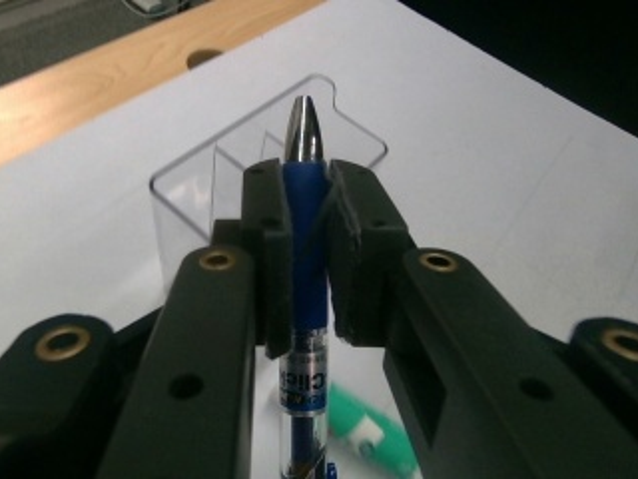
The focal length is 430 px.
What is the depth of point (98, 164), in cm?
31.8
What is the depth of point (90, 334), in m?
0.064
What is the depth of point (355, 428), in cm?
22.1
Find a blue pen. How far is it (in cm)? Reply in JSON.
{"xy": [302, 362], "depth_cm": 11.1}
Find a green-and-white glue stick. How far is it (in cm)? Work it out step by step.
Position in the image: (361, 426)
Opposite edges: (360, 453), (384, 416)
Apparent size = sqrt((384 - 360)^2 + (453 - 416)^2) = 44 px
Physical size ≈ 2.2 cm
Distance = focal length * physical size / apparent size = 430 * 2.2 / 44 = 21.5 cm
